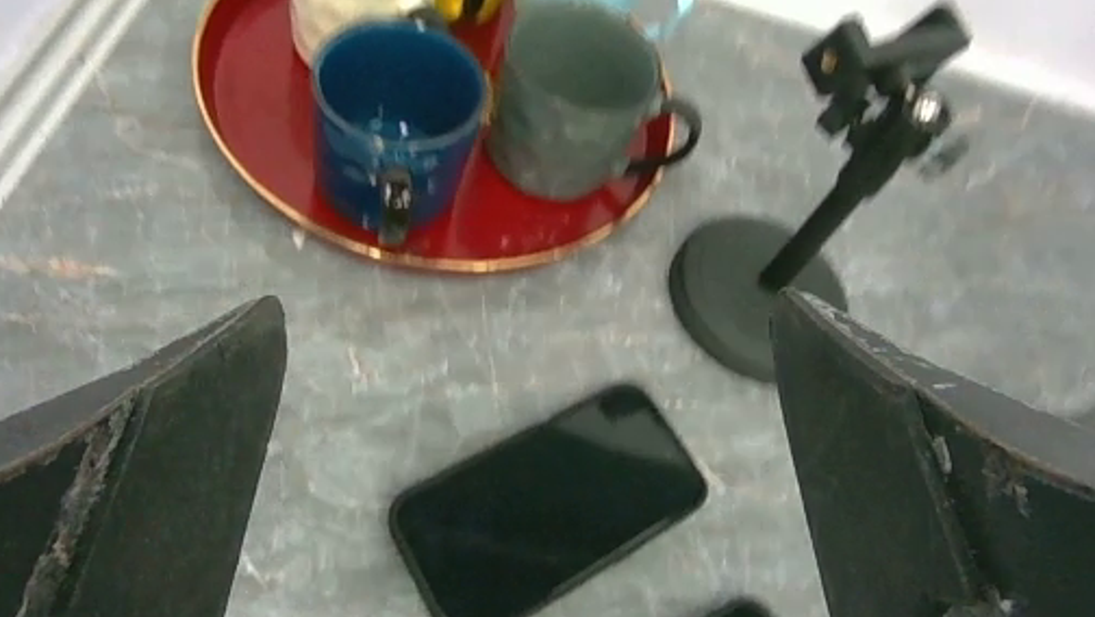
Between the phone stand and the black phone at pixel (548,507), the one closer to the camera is the black phone.
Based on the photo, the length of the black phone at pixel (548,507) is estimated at 14.9 cm.
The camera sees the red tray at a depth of 52.6 cm.
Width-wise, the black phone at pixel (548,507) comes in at 7.3 cm.
